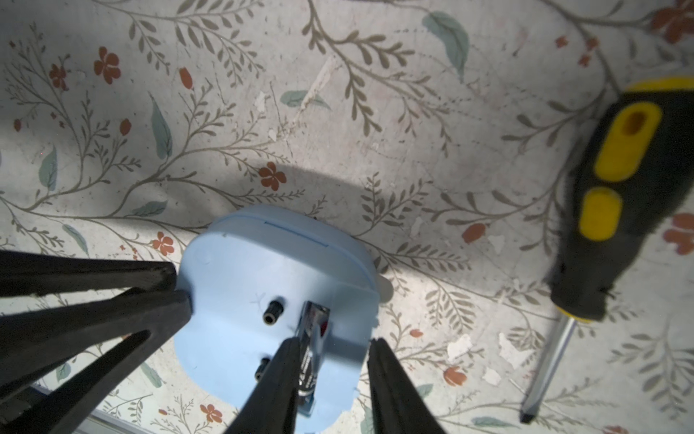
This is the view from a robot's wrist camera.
Query: What's the range from the camera to the worktop at (337, 113)?
a: 1026 mm b: 114 mm c: 236 mm d: 492 mm
Result: b
Query: How far away from the viewer does the alarm at (240, 270) sit?
a: 99 mm b: 58 mm c: 169 mm
Result: a
Query: How far does the camera sit from the battery at (315, 319)?
a: 96 mm b: 24 mm c: 48 mm
Result: a
Query: How much distance separates the camera from the spot at pixel (190, 214)?
a: 262 mm b: 472 mm c: 146 mm
Result: c
Query: How far away does the spot at pixel (179, 356) sit from the point where this was shot?
a: 313 mm b: 71 mm c: 191 mm d: 117 mm
Result: d
Query: Please estimate how far the spot at pixel (625, 327) lies from the battery at (315, 319).
a: 143 mm b: 102 mm
Result: a
